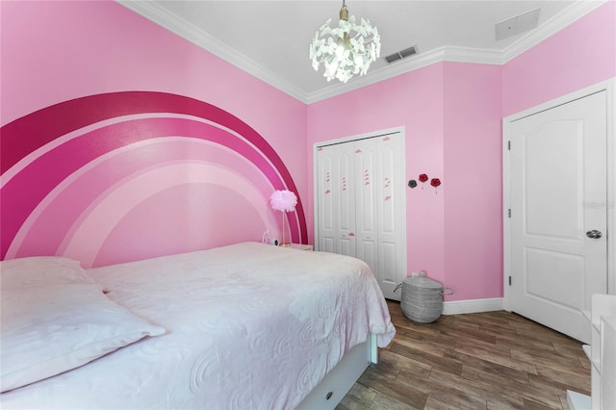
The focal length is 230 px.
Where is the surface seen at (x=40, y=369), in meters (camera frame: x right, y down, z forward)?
(-0.60, 0.37, 0.52)

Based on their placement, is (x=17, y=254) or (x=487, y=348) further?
(x=487, y=348)

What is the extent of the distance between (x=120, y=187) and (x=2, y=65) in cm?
84

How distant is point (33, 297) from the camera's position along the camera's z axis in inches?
29.0

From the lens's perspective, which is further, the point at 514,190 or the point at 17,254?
the point at 514,190

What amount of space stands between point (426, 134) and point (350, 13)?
1.42 m

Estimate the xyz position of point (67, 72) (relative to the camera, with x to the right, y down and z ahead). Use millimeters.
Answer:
(-1571, -866, 1499)

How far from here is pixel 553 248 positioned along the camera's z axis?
212 centimetres

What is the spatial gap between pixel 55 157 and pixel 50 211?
342 mm

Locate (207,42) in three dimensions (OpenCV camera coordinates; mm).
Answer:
(-984, -1587, 2242)

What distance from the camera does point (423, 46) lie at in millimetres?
2402

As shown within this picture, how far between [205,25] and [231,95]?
61cm

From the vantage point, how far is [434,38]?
229cm

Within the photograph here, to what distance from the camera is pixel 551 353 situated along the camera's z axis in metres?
1.78

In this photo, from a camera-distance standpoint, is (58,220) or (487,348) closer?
(58,220)

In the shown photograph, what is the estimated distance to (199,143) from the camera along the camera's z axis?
2.19m

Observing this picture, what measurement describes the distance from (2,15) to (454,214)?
373 centimetres

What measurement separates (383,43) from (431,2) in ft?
1.73

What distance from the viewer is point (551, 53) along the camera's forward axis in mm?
2107

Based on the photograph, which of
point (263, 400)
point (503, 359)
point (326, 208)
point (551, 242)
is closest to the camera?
point (263, 400)

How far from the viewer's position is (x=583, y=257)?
194cm

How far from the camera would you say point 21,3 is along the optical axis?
1.36 m

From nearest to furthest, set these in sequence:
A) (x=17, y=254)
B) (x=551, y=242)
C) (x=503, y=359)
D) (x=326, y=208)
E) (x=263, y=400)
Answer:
(x=263, y=400) < (x=17, y=254) < (x=503, y=359) < (x=551, y=242) < (x=326, y=208)
